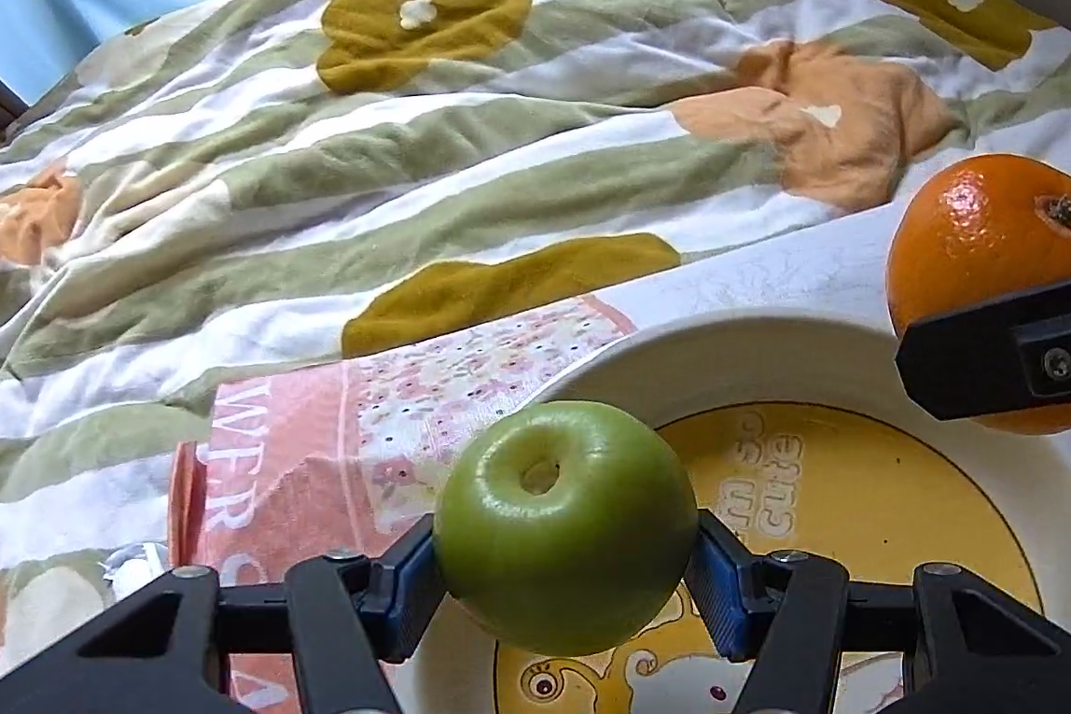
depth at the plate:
214 mm.
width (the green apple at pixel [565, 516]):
46 mm.
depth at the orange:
102 mm.
